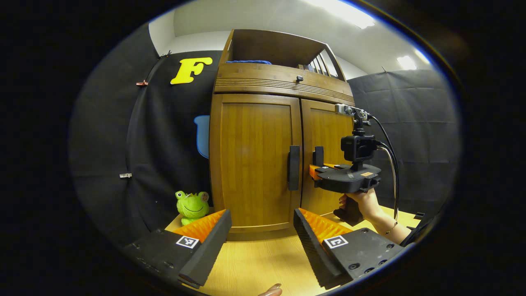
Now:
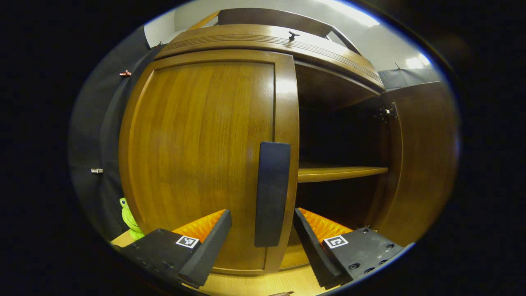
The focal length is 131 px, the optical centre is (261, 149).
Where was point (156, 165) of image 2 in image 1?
[241, 155]
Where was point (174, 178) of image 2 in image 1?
[251, 160]
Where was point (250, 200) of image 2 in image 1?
[284, 166]
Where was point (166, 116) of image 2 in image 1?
[245, 132]
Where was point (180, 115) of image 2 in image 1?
[253, 132]
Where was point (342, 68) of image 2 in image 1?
[324, 101]
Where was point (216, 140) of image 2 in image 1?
[270, 143]
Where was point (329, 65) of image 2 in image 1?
[316, 100]
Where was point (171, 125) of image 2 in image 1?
[249, 136]
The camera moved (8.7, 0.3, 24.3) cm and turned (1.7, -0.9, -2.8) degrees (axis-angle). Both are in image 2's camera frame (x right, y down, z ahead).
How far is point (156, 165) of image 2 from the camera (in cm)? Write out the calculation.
In image 1: (241, 155)
Lens distortion: too large to triangulate
Depth: about 13.5 cm
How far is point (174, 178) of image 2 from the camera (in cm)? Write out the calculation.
In image 1: (251, 160)
Lens distortion: too large to triangulate
Depth: about 13.9 cm
